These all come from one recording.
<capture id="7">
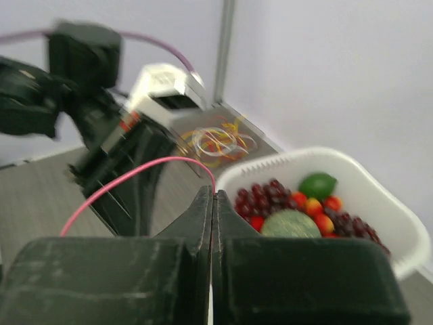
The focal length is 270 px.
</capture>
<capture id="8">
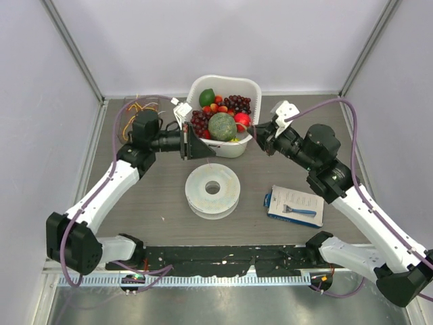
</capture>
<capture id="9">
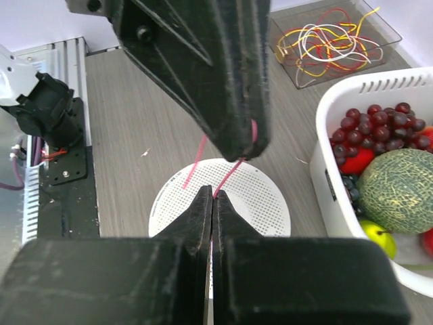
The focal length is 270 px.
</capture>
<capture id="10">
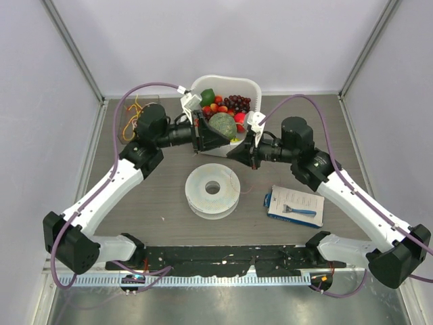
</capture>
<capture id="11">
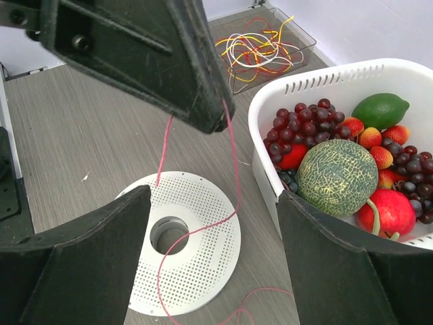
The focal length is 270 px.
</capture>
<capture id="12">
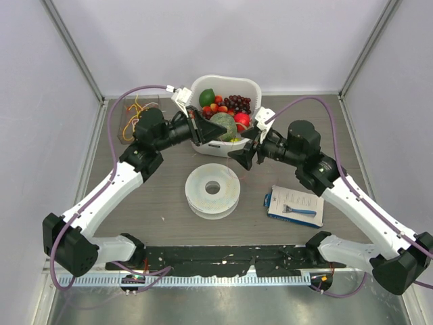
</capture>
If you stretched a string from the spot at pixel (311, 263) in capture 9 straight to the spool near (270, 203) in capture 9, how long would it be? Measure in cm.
35.7 cm
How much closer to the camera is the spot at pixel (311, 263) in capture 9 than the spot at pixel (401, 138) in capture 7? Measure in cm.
50.7 cm
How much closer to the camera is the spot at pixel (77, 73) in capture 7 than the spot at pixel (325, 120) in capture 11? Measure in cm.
16.0 cm
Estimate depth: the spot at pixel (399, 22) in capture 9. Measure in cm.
61.9 cm
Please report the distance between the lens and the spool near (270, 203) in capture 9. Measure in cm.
38.1 cm
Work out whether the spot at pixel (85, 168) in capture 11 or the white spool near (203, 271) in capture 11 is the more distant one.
the spot at pixel (85, 168) in capture 11
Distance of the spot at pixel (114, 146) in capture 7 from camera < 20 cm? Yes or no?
no
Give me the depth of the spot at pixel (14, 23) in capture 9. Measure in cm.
61.1 cm
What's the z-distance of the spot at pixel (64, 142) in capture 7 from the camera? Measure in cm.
76.1 cm
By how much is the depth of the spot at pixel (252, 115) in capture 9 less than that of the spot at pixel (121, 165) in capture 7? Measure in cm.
15.6 cm
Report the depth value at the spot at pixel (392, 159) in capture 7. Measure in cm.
56.9 cm
